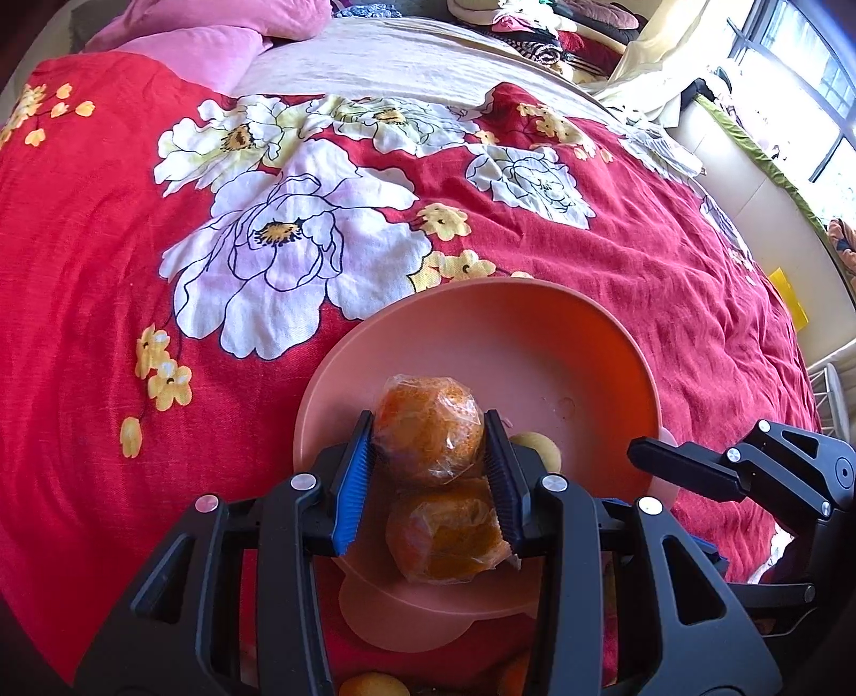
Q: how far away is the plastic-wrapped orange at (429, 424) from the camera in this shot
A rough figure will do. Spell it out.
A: Ninety-eight millimetres.
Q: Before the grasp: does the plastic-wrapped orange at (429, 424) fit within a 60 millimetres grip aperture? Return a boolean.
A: True
